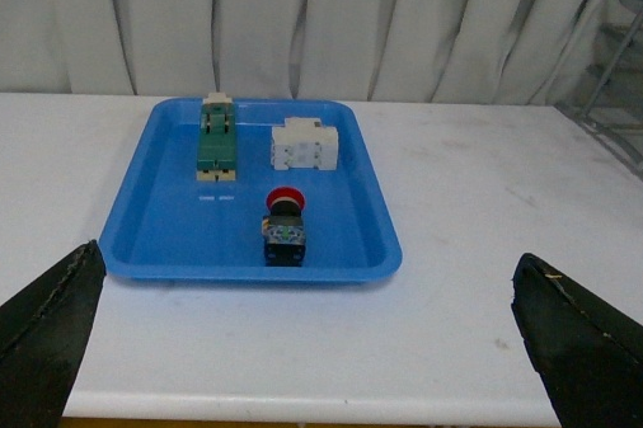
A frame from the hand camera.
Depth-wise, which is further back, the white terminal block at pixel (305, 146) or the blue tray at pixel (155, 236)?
The white terminal block
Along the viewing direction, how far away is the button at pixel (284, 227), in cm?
44.8 cm
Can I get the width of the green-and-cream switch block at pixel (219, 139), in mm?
41 mm
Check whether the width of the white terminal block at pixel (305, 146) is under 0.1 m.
Yep
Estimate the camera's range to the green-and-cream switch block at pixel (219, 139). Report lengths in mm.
583 mm
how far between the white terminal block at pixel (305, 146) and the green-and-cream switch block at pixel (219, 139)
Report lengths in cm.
9.9 cm
